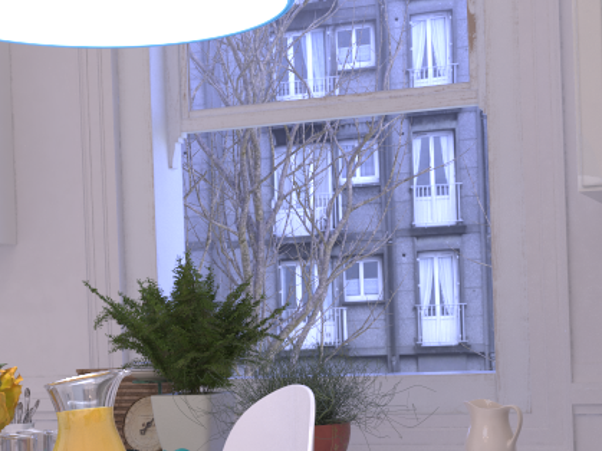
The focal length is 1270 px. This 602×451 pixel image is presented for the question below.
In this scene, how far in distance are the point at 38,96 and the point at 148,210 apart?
0.50m

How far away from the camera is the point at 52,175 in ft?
12.9

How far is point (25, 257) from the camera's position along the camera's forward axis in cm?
396

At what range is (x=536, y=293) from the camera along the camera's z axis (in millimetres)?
3338

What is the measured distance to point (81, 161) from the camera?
388 cm

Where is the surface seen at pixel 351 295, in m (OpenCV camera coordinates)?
(0.28, 0.39, 7.10)

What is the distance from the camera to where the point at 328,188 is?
7190 mm

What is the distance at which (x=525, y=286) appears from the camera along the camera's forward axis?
3.39 meters

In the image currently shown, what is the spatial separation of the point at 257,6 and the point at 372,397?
1755 millimetres

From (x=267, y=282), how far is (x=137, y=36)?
17.1ft

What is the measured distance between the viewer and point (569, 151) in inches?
131

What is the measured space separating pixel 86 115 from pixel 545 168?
140cm

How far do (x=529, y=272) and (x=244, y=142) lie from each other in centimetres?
211

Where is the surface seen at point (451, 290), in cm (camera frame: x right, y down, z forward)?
(82, 35, 688)

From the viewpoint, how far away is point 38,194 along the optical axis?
3950 millimetres

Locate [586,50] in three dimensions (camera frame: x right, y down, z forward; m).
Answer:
(0.65, -0.40, 2.93)

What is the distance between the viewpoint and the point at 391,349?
698 centimetres
